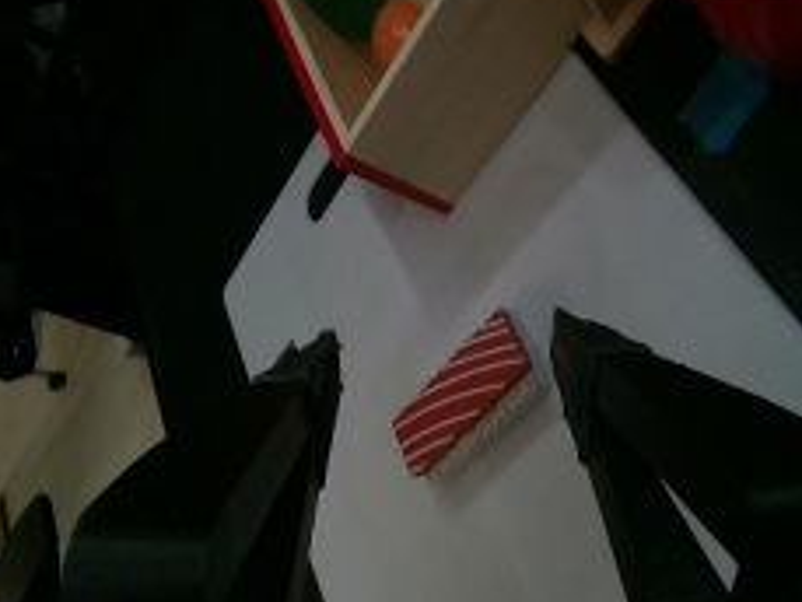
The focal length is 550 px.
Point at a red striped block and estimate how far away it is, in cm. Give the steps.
Position in the image: (488, 379)
Edge pixels: (407, 462), (524, 345)
Apparent span = sqrt((524 - 407)^2 + (462 - 345)^2) = 165 px
Actual span ≈ 7.4 cm
Distance from the camera = focal length * actual span / apparent span = 550 * 7.4 / 165 = 24.7 cm
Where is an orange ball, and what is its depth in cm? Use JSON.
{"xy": [397, 19], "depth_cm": 29.6}
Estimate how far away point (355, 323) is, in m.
0.34
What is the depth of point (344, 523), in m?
0.32
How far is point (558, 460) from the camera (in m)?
0.25
